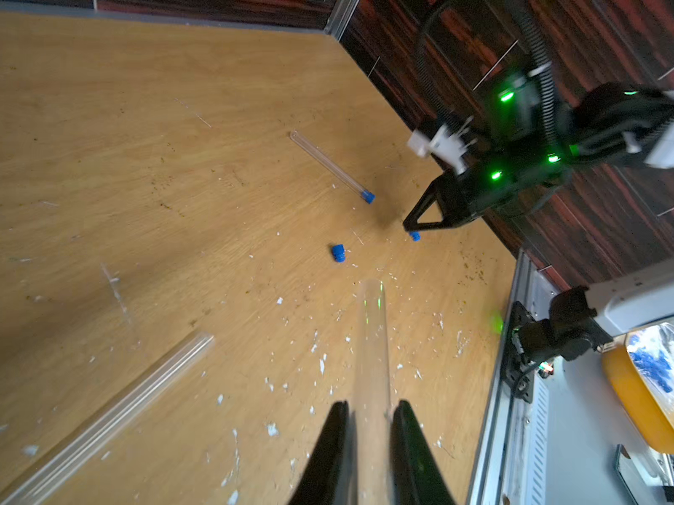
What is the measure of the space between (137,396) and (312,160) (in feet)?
1.147

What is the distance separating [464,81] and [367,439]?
73.7cm

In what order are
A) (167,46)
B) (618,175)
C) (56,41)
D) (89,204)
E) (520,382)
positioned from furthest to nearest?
(618,175), (520,382), (167,46), (56,41), (89,204)

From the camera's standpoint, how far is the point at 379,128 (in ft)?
2.044

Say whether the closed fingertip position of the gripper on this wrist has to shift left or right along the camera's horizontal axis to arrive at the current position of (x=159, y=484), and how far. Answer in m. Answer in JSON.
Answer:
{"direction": "left", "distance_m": 0.136}

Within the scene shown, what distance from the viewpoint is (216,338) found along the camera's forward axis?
27.6 cm

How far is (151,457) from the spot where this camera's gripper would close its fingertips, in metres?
0.210

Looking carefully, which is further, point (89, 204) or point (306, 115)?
point (306, 115)

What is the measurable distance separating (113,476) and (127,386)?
53 mm

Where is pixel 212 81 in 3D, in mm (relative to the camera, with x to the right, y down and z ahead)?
(-174, -228, 427)

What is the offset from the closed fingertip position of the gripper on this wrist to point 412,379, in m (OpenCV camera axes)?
(0.091, 0.106, 0.271)

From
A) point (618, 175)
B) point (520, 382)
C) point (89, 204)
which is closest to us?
point (89, 204)

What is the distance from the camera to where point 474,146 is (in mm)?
348

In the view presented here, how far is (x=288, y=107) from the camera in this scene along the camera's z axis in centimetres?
48.9

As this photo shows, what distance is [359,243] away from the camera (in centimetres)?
42.8

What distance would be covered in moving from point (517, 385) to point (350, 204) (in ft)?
1.296

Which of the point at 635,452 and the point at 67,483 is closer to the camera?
the point at 67,483

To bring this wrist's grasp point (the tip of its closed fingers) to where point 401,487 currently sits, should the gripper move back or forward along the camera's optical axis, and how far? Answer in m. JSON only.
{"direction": "back", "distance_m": 0.027}

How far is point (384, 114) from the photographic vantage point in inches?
26.25

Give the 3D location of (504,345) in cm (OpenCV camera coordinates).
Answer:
(31.0, 16.1, 49.1)

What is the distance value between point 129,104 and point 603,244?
897 millimetres

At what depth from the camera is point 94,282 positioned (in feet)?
0.831

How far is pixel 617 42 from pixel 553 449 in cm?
67.8

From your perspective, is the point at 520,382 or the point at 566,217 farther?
the point at 566,217

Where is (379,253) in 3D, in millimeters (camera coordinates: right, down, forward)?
(70, 2, 441)

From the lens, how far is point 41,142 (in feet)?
0.931

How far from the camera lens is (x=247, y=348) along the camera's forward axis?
285 mm
